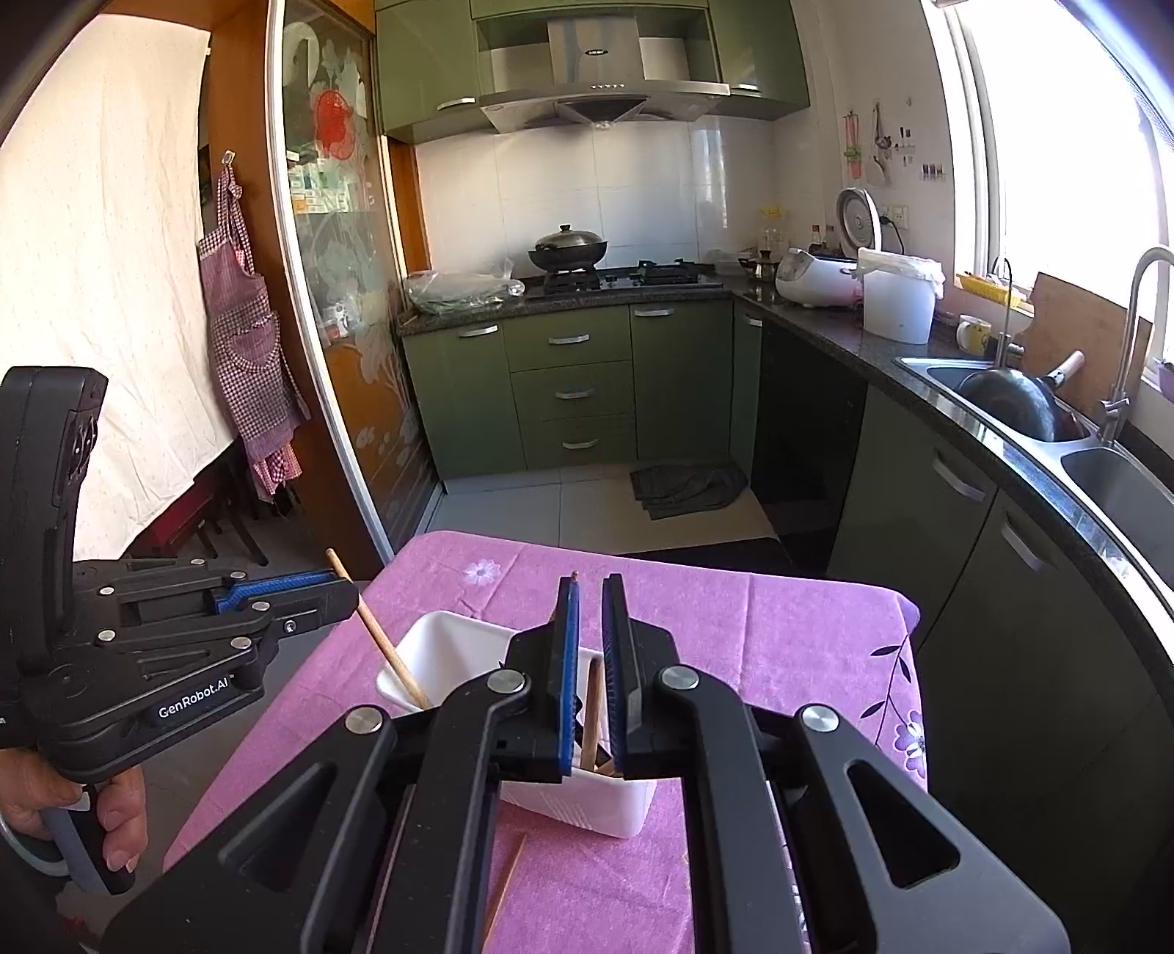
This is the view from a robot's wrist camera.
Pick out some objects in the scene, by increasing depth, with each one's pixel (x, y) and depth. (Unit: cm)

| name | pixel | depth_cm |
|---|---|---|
| white plastic basket | [443, 650] | 24.7 |
| white plastic bucket | [900, 293] | 82.7 |
| checkered apron | [257, 387] | 102.1 |
| white rice cooker | [805, 278] | 113.1 |
| black pan with lid | [568, 249] | 158.5 |
| clear plastic bag | [434, 292] | 159.9 |
| black wok | [585, 256] | 163.2 |

